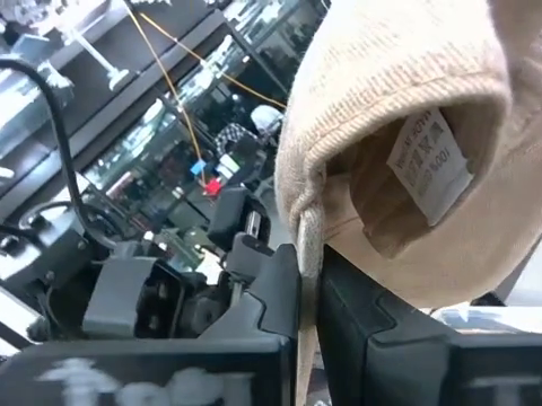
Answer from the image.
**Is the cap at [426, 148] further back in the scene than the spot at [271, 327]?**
yes

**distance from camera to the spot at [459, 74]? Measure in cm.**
roughly 7.7 centimeters

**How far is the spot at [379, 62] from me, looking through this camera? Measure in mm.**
roughly 81 millimeters

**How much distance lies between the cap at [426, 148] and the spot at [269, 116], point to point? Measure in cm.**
roughly 524.6 centimeters

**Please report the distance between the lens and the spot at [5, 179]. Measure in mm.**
roughly 3949 millimeters

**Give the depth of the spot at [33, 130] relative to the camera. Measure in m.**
roughly 4.032 meters

